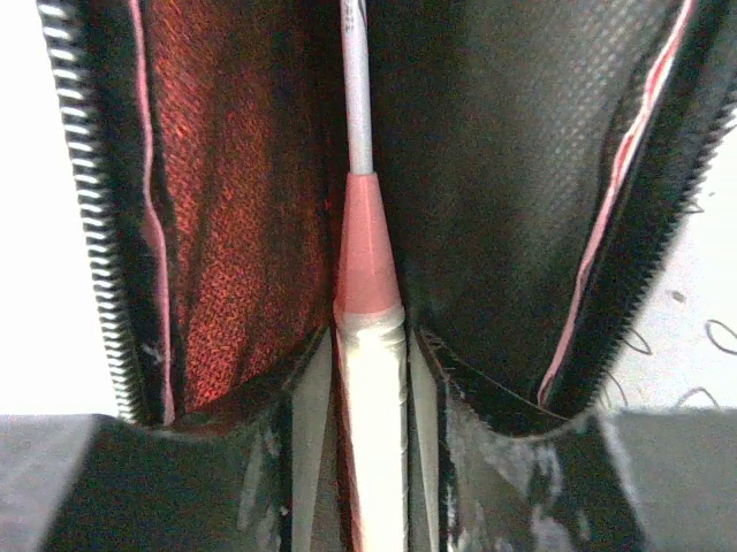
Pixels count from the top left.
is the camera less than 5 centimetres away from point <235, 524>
no
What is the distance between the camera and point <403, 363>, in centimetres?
13.9 centimetres
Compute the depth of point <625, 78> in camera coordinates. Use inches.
2.6 inches
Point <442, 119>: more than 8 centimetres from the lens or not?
yes
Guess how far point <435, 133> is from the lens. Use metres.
0.103 metres
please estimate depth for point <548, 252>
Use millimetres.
88 millimetres
